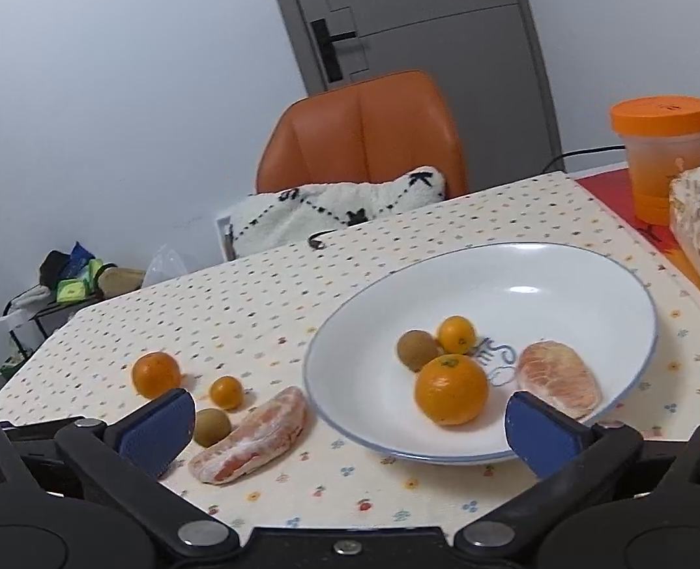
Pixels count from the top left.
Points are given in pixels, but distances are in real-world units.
* **Euclidean distance point (146, 365) to point (624, 1):** 125.6 centimetres.
* **point (510, 112) depth value:** 167.7 centimetres.
* **point (146, 365) distance from lens:** 35.5 centimetres.
* **nearer of point (624, 1) and point (564, 472):** Point (564, 472).
* **Euclidean point (320, 23)–point (564, 472):** 176.5 centimetres.
* **closer one (point (320, 23), point (554, 497)):** Point (554, 497).
* **point (184, 0) distance to camera:** 150.2 centimetres.
